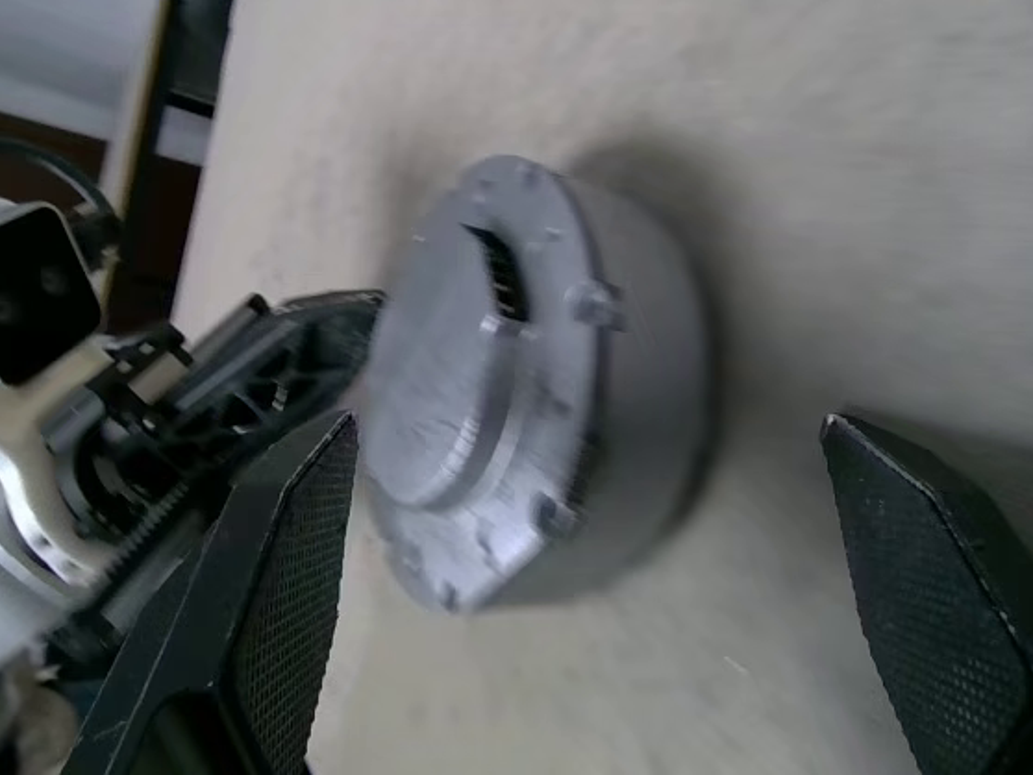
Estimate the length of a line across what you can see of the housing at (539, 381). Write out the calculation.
Physical size ≈ 6.9 cm
Endpoints: (477, 608), (593, 189)
Size in the image = √((593 − 477)² + (608 − 189)²) = 435 px
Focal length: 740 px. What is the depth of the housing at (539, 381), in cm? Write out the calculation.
Depth = focal length × physical size / size in the image = 740 × 6.9 / 435 = 11.7 cm
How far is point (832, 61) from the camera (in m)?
0.108
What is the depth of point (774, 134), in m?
0.115
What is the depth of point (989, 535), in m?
0.070
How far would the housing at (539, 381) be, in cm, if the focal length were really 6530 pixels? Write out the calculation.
Depth = focal length × physical size / size in the image = 6530 × 6.9 / 435 = 103.6 cm
